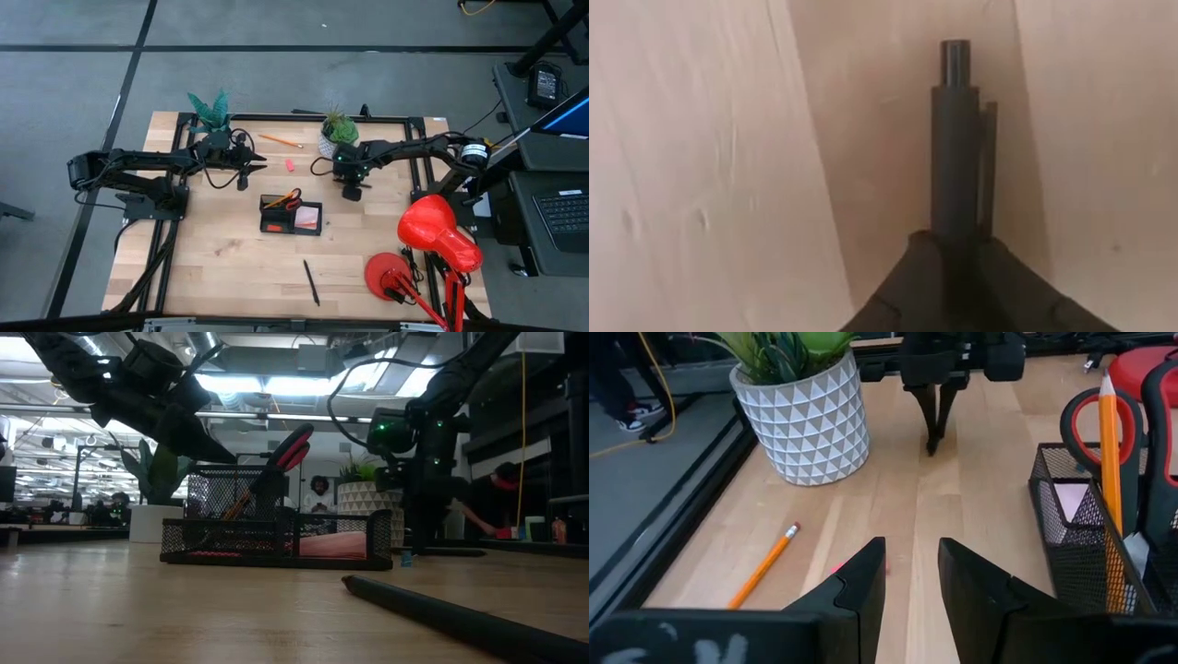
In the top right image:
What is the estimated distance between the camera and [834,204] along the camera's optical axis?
0.10 m

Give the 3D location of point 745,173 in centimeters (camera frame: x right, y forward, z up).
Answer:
(-2.8, 10.0, -0.2)

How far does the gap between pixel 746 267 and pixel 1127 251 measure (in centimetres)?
7.7

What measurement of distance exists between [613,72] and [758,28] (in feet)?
0.10

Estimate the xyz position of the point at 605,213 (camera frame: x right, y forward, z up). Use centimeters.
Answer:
(-6.0, 10.5, -1.0)

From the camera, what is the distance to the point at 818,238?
97 mm

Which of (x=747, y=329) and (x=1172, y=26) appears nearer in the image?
(x=1172, y=26)

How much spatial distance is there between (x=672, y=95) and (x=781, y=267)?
0.04 meters

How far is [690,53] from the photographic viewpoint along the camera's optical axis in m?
0.10

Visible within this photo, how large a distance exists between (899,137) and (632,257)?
6.5 cm

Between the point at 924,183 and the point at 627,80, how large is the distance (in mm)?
64

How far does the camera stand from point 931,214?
0.09 metres

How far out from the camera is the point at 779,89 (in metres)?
0.10

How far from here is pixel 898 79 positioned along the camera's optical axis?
0.299ft

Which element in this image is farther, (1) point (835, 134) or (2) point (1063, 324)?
(1) point (835, 134)

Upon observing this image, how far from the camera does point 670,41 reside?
0.10m

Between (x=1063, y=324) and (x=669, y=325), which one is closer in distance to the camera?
(x=1063, y=324)

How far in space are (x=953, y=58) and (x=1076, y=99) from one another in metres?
0.02

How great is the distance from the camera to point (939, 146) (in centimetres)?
8.9

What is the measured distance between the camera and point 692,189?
10.2 centimetres

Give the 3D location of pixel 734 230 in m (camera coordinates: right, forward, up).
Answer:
(-0.031, 0.102, -0.014)
